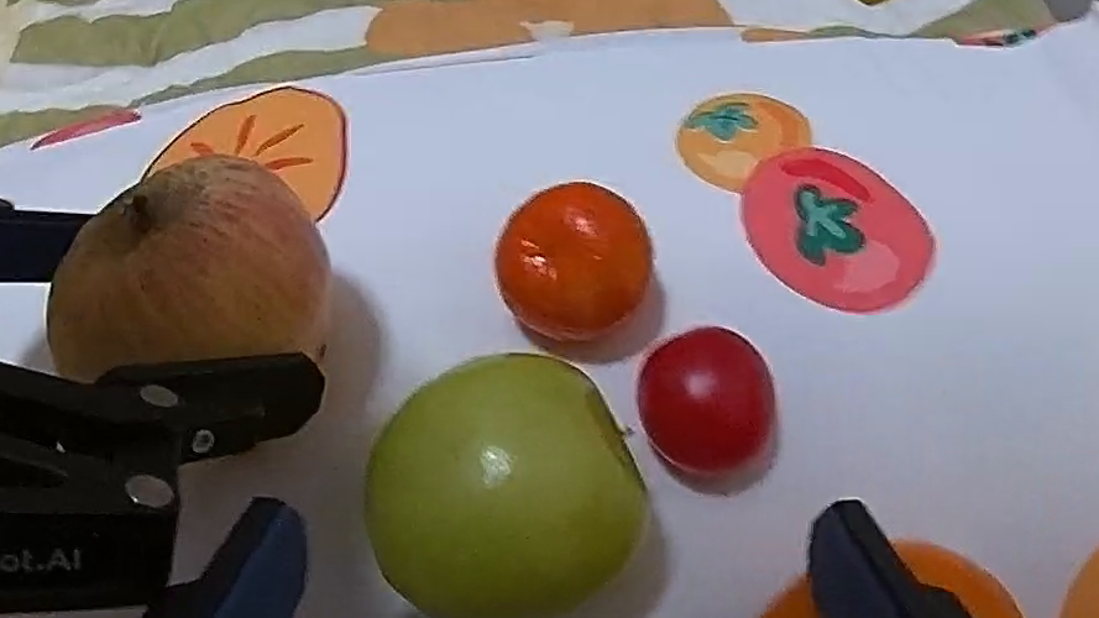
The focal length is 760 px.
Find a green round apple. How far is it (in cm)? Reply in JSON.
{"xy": [503, 488], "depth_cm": 12.6}
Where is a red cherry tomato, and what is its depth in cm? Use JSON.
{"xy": [704, 382], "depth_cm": 16.0}
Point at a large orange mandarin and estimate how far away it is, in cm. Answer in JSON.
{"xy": [572, 253], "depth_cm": 17.5}
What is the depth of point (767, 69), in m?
0.26
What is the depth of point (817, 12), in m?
0.56
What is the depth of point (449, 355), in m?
0.20
